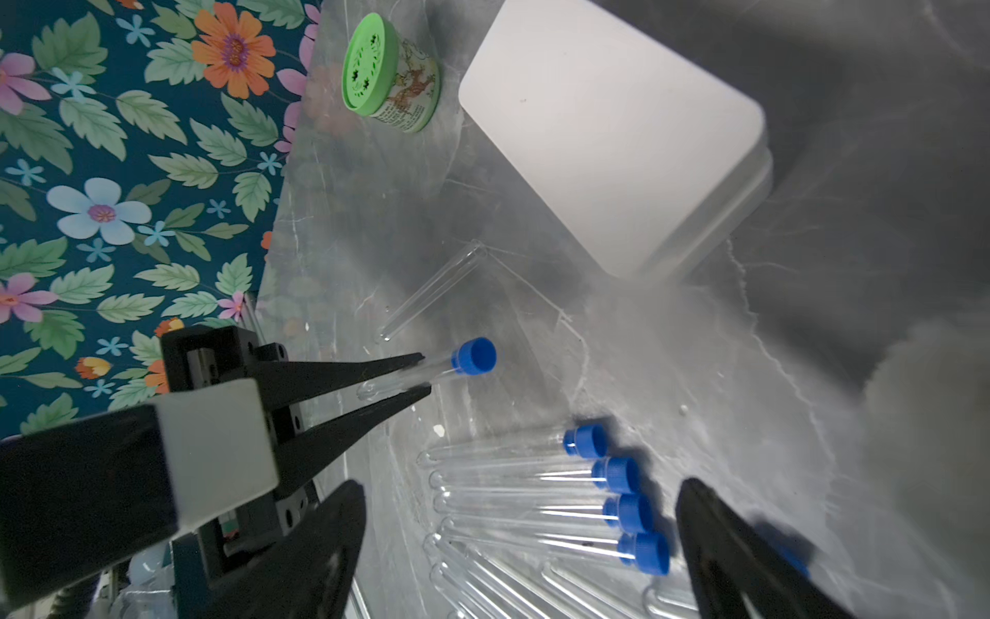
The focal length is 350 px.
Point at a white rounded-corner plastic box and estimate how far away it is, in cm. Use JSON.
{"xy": [634, 140], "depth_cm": 12.6}
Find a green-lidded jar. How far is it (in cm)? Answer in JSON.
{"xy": [390, 74], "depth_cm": 25.6}
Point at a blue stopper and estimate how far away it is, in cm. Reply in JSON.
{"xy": [472, 359], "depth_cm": 16.0}
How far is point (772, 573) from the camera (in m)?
0.063
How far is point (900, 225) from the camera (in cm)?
12.0
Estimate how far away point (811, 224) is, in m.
0.135
